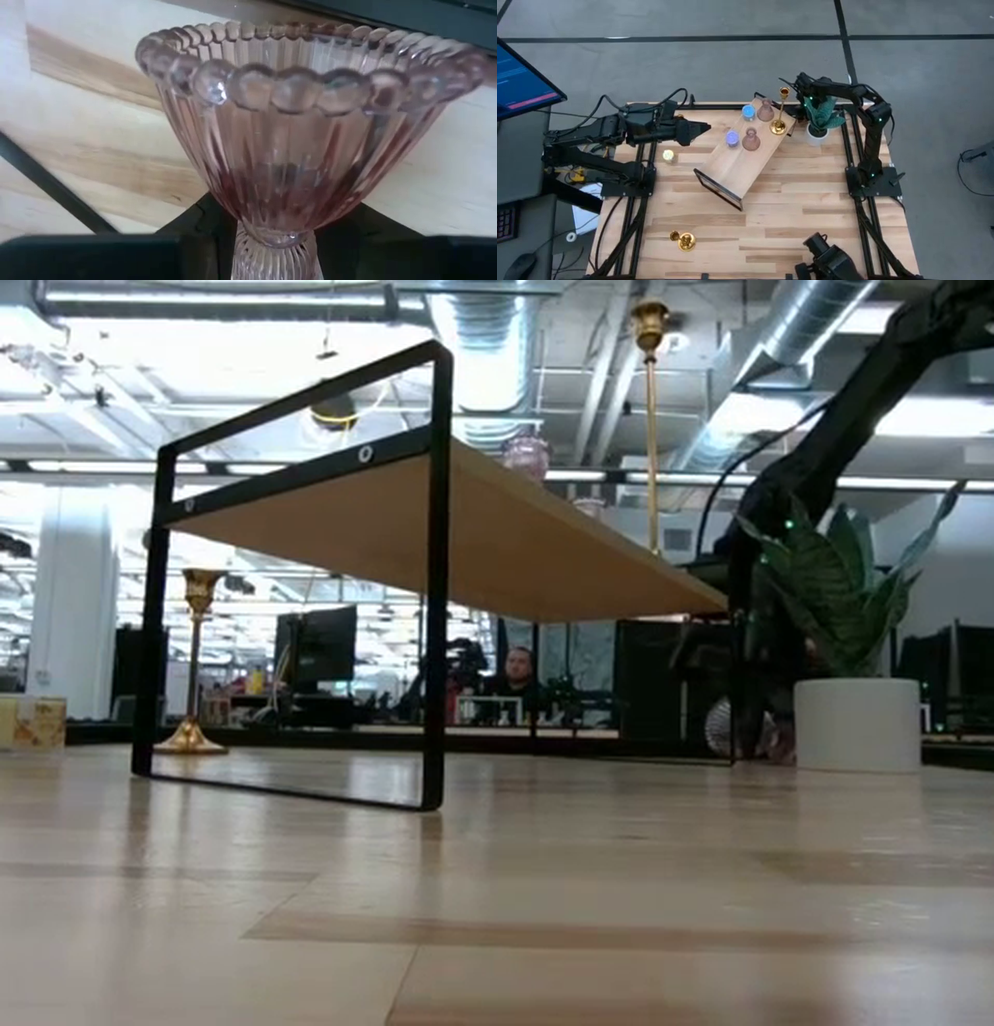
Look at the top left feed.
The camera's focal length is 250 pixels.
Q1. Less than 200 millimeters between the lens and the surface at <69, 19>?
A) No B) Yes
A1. B)

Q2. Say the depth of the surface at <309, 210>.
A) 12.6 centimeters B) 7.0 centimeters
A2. B)

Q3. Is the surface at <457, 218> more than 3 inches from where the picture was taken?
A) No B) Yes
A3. B)

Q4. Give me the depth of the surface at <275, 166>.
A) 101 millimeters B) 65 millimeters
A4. B)

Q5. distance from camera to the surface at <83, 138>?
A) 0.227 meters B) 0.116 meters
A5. B)

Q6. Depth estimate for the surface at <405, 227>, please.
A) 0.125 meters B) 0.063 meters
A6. B)

